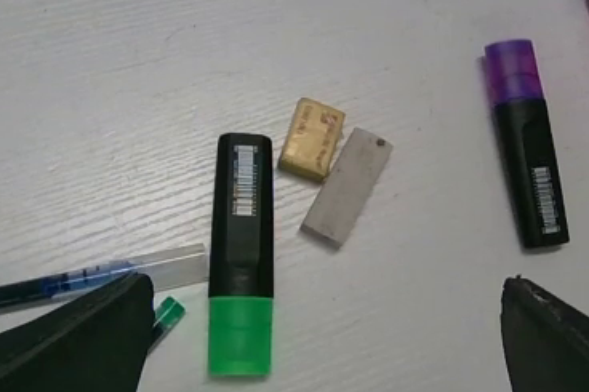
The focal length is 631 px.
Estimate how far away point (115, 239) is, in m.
0.27
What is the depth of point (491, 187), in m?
0.31
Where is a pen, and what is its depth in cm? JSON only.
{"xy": [7, 293], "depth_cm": 24.9}
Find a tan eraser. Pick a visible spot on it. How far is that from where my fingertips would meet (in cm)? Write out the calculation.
Where the fingertips would meet: pixel (324, 291), depth ≈ 14.9 cm
Tan eraser: pixel (309, 136), depth ≈ 28.3 cm
Ahead = object depth - fingertip depth = 28.3 - 14.9 = 13.4 cm
Right of the fingertips ≈ -1.1 cm
Down from the fingertips ≈ -5.4 cm
Distance = √(ahead² + right² + down²) = √(13.4² + (-1.1)² + (-5.4)²) = 14.5 cm
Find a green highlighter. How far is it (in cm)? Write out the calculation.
Position in the image: (240, 255)
Opposite edges: (239, 378), (243, 133)
Size in pixels = √((243 - 239)² + (378 - 133)²) = 245 px
Physical size ≈ 10.4 cm
Distance = focal length · physical size / size in pixels = 631 · 10.4 / 245 = 26.8 cm
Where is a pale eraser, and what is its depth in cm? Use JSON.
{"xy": [348, 184], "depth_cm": 28.4}
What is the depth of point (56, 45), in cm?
27.8
